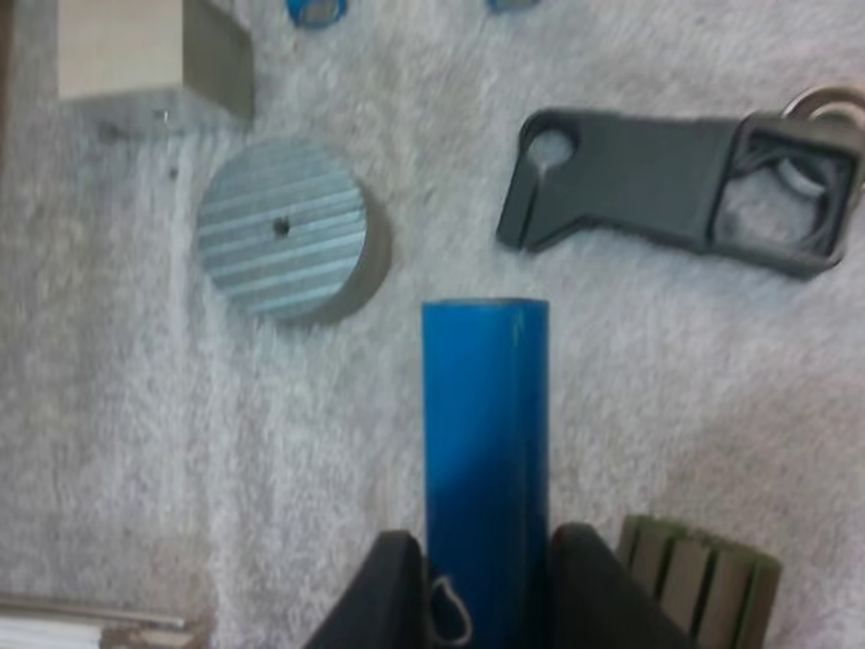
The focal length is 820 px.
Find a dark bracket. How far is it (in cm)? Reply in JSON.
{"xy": [650, 179], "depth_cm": 22.7}
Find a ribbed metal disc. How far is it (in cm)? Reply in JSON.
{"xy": [292, 246], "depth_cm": 22.6}
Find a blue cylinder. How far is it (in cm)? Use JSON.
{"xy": [484, 348], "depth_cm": 9.2}
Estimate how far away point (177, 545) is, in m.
0.255
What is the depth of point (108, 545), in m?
0.258
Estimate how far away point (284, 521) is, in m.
0.250
